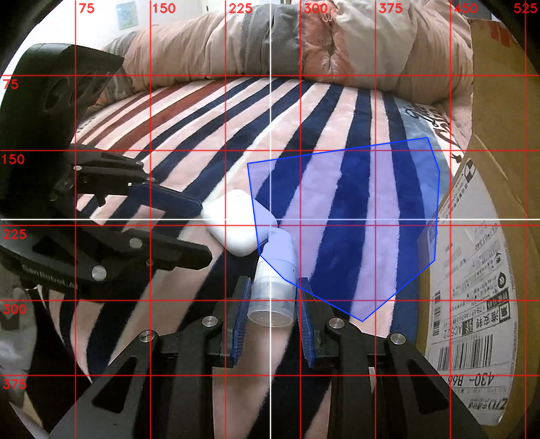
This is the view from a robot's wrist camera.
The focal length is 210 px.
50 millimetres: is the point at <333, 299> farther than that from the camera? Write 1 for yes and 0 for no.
1
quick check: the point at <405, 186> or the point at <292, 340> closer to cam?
The point at <292, 340>.
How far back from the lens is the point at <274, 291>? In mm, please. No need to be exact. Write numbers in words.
One hundred four millimetres.
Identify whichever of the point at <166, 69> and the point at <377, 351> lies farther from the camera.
The point at <166, 69>.
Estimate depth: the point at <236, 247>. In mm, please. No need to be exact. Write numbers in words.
One hundred thirty-nine millimetres.
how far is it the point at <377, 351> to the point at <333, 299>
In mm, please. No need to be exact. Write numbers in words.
Sixty-two millimetres.
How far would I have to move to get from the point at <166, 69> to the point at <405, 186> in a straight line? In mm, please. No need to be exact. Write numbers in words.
Six hundred forty-eight millimetres.
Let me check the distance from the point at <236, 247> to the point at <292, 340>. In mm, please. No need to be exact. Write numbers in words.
Seventy millimetres.
